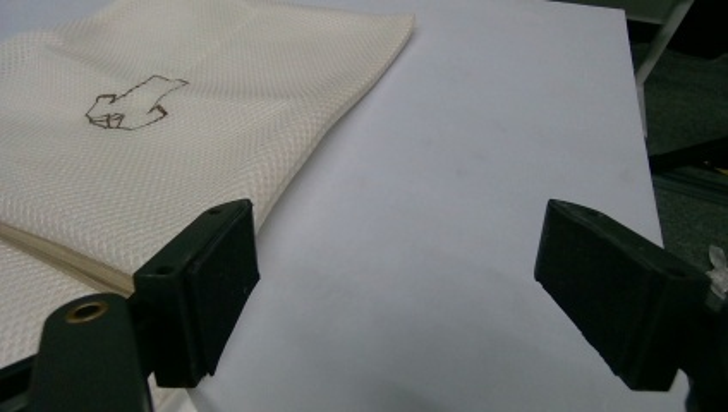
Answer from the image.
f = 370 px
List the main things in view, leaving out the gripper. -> White mesh fabric bag, white table
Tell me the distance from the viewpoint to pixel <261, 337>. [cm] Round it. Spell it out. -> Fifteen centimetres.
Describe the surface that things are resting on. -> Things are resting on a smooth, plain white tabletop.
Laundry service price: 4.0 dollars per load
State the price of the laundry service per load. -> 4.0 dollars
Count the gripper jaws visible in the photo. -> Two
